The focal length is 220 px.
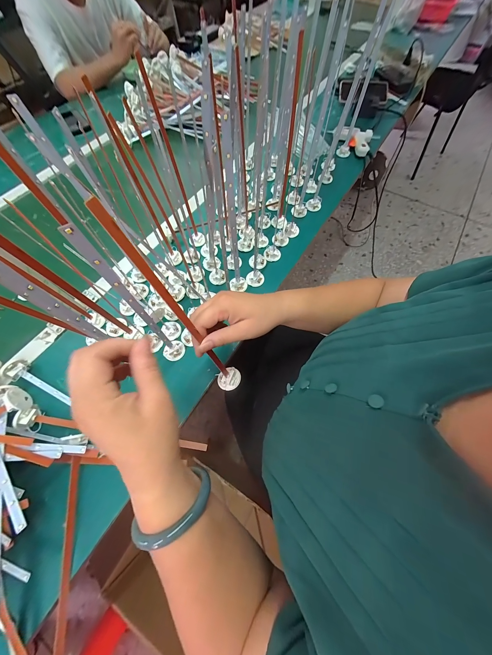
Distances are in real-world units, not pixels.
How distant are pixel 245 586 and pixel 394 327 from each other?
0.28 m

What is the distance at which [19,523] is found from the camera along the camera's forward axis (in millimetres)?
253

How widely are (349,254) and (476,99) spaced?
1548 millimetres

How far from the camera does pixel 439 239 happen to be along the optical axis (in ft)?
4.45

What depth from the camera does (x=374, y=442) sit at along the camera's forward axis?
0.17 m

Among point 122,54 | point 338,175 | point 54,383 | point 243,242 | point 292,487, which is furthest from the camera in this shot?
point 122,54

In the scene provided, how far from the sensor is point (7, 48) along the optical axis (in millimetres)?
902

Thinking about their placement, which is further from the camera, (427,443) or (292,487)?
(292,487)

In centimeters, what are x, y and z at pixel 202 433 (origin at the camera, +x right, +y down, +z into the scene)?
(-20.1, 48.8, 101.4)

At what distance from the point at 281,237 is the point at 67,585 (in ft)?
2.17

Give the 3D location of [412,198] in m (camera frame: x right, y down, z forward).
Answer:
(1.161, -0.898, 1.530)

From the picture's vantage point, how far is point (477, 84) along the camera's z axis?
3.793 ft

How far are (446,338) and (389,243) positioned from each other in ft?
5.03

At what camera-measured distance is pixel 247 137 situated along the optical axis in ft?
1.84

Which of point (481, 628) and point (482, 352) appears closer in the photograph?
point (481, 628)

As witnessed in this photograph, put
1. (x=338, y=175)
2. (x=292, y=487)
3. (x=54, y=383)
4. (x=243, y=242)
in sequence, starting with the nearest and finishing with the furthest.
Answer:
1. (x=292, y=487)
2. (x=54, y=383)
3. (x=243, y=242)
4. (x=338, y=175)

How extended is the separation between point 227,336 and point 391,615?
228 mm

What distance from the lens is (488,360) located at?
0.515 feet

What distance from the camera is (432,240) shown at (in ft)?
4.47

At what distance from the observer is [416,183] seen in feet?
5.09

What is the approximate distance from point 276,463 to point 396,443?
10.5 cm

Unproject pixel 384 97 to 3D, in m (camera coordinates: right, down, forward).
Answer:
(0.453, -0.753, 0.720)

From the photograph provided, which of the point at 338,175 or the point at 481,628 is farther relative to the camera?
the point at 338,175
